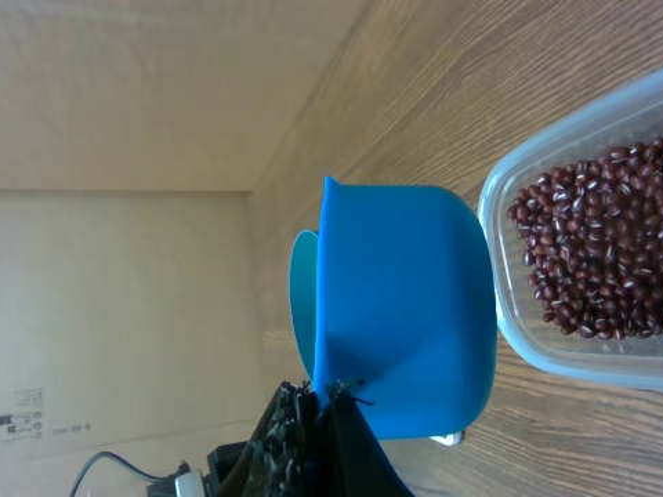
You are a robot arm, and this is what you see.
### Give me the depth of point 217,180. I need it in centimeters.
Point 217,180 is at a depth of 106.3 cm.

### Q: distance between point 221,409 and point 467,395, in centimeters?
As the crow flies, point 221,409 to point 467,395 is 115.6 cm.

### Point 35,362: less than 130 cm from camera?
Yes

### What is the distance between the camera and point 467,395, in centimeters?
The depth of point 467,395 is 10.5 cm.

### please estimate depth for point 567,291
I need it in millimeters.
Point 567,291 sits 236 mm from the camera.

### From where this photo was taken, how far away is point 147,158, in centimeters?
The estimated depth of point 147,158 from the camera is 87.8 cm.

